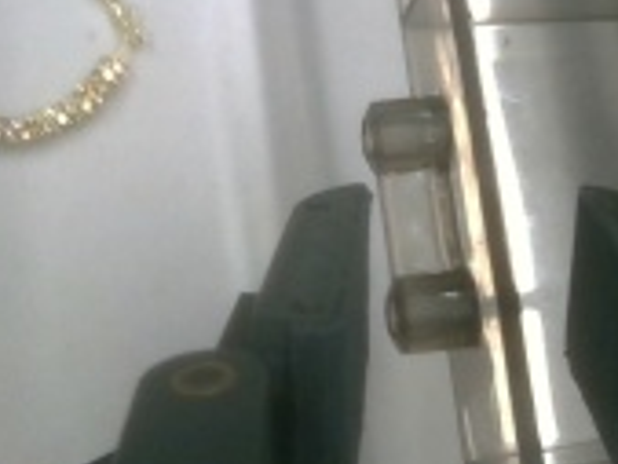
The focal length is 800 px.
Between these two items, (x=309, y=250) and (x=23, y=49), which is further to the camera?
(x=23, y=49)

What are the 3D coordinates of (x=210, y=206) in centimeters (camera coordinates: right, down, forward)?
(-1.8, -0.5, 15.1)

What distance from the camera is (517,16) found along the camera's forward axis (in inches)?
6.72

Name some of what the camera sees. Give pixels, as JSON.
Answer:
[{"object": "small clear handle", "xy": [415, 213]}]

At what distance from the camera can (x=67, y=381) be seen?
14.2cm

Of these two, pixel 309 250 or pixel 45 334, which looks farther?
pixel 45 334

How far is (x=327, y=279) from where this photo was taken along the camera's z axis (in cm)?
7.8

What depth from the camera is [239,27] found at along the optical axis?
0.16 metres

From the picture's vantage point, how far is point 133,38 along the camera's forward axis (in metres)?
0.15

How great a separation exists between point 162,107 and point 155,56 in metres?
0.01

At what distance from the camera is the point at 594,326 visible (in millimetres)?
82

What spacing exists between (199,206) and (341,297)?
0.265 feet

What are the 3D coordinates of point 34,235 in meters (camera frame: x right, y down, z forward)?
(-0.047, 0.000, 0.145)

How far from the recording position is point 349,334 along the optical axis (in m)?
0.07

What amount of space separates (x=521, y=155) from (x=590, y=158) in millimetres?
17

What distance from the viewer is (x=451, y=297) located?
93 millimetres
